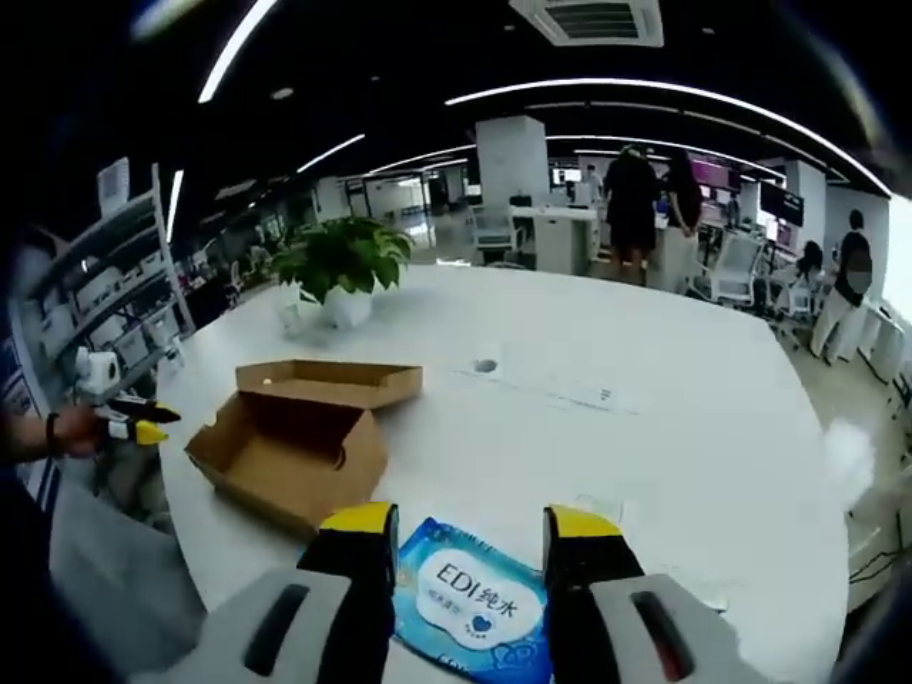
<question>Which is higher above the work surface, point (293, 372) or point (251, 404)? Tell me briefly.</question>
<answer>The one that's higher is point (251, 404).</answer>
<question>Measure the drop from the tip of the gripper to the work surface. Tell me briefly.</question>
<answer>To bring its tips level with the work surface, the hand must descend 18.5 centimeters.</answer>
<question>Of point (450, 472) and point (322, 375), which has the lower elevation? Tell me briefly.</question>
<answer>Of point (450, 472) and point (322, 375), point (450, 472) is lower.</answer>
